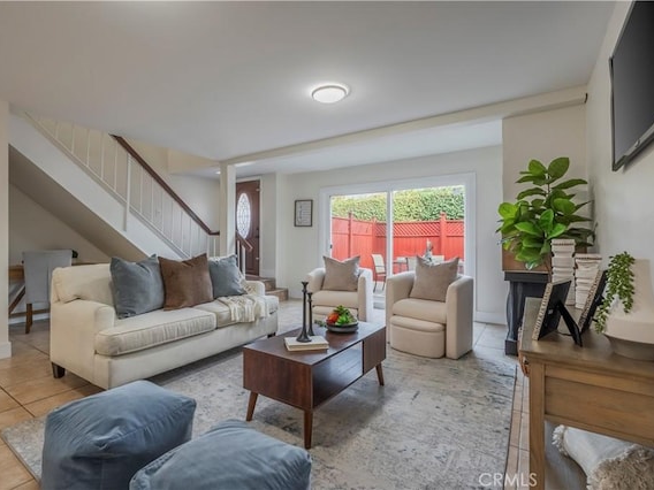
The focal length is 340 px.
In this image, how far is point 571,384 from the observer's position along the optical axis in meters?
1.13

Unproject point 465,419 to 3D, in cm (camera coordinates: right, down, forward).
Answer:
(84, 107, 213)

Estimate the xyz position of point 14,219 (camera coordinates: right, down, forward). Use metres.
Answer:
(-4.06, -0.34, 4.23)

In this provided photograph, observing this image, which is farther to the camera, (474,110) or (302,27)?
(474,110)

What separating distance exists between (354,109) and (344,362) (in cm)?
230

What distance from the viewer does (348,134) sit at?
3966 mm

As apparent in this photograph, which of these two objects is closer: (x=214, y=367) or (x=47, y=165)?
(x=214, y=367)

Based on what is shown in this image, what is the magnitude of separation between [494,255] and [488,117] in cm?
196

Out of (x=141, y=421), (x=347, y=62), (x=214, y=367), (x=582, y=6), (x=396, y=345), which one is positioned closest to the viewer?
(x=141, y=421)

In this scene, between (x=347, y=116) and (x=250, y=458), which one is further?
(x=347, y=116)

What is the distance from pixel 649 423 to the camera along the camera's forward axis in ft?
3.36

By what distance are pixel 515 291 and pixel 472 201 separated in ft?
5.93

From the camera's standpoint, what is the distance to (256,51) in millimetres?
2253

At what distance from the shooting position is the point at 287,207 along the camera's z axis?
644 cm

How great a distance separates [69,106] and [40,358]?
2.34 meters

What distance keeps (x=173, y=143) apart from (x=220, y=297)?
223 centimetres

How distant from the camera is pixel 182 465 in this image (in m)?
1.01

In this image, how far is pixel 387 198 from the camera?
5.49m

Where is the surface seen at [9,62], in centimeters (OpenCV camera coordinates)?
(-227, -131, 233)

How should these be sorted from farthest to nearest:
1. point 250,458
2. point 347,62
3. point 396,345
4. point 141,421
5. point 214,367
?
point 396,345
point 214,367
point 347,62
point 141,421
point 250,458

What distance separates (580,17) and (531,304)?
167 centimetres

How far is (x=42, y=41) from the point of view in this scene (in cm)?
209

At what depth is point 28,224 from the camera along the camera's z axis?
172 inches
